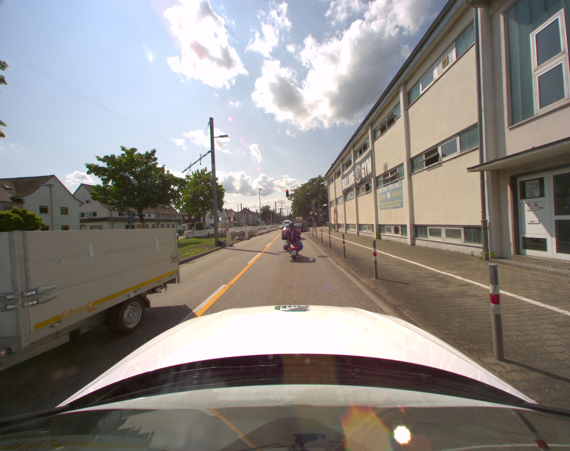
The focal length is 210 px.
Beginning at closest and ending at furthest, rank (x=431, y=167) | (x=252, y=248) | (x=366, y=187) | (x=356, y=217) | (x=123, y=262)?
1. (x=123, y=262)
2. (x=431, y=167)
3. (x=252, y=248)
4. (x=366, y=187)
5. (x=356, y=217)

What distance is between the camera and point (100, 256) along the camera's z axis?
265cm

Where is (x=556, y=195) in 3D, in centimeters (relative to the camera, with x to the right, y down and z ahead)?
(748, -79, 596)

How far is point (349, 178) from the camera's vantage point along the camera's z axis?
20.7 meters

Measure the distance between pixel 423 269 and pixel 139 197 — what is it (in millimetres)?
24552

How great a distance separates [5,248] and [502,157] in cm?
1014

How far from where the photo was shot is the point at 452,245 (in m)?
7.98

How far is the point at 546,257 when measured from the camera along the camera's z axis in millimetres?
5132

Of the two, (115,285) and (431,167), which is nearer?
(115,285)

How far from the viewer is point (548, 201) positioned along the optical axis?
19.4ft

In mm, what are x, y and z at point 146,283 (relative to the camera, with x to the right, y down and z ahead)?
(-2310, 941, 3453)

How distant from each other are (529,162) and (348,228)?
1771cm

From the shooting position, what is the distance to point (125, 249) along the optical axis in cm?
307

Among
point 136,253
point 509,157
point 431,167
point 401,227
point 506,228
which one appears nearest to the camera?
point 136,253

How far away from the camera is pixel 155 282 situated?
3.63m

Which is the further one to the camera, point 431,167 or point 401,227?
point 401,227

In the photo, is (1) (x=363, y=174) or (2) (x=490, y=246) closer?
(2) (x=490, y=246)

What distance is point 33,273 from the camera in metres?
2.44

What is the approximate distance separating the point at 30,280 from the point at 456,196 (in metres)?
10.5

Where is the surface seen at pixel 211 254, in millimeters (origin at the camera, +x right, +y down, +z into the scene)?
(-4624, 1791, 12752)

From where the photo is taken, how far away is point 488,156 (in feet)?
20.5

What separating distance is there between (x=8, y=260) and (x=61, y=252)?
0.60 metres

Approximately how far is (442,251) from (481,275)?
3.37 meters
